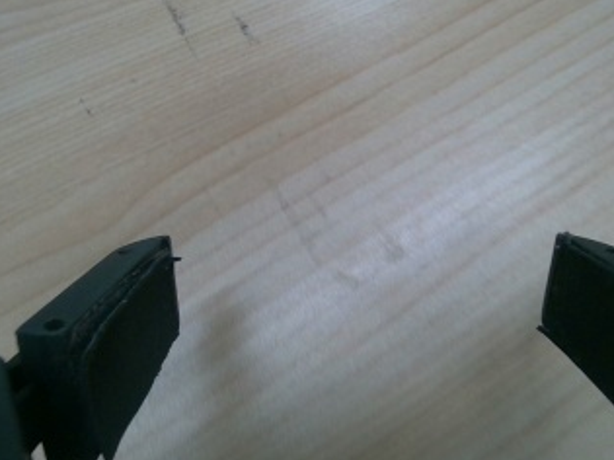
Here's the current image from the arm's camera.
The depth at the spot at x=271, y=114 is 14.4 cm.
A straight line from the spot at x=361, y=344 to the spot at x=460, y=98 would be 8.9 cm long.
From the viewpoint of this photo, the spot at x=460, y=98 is 14.3 cm away.
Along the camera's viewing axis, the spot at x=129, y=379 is 7.3 cm out.
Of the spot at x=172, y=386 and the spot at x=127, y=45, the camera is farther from the spot at x=127, y=45.
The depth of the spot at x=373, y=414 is 11.0 cm.
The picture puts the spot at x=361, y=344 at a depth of 11.6 cm.
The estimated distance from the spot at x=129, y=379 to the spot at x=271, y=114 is 9.8 cm.
